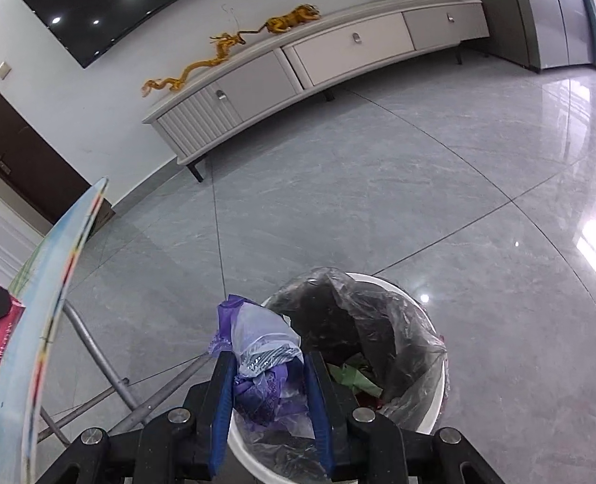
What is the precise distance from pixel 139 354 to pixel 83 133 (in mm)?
1230

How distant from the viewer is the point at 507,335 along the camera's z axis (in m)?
0.43

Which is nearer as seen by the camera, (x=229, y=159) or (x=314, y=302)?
(x=314, y=302)

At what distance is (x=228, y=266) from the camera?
83.3cm

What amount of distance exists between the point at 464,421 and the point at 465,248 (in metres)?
0.36

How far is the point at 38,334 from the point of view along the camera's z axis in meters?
0.19

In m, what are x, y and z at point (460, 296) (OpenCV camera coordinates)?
(0.331, 0.096, 0.517)

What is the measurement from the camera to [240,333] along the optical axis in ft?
0.39

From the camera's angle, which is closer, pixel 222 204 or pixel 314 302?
pixel 314 302

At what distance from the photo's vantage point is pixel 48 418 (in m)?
0.35

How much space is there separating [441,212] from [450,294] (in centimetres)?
22.8

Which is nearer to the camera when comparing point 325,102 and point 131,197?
point 325,102

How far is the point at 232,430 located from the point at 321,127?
114.1 centimetres

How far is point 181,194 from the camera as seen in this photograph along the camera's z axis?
4.263ft

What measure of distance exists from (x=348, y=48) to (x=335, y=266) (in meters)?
0.99

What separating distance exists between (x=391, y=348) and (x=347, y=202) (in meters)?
0.58

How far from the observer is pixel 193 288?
2.755 feet

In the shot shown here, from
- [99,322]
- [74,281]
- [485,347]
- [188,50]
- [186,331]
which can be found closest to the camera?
[485,347]

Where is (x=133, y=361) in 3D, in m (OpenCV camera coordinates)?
(-0.507, 0.358, 0.743)

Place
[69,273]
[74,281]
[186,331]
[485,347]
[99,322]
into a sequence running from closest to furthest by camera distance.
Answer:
[69,273] → [485,347] → [186,331] → [99,322] → [74,281]

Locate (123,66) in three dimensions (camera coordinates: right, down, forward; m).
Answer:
(-0.788, -0.895, 1.035)

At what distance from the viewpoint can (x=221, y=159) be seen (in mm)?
1348

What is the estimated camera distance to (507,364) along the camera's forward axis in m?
0.39
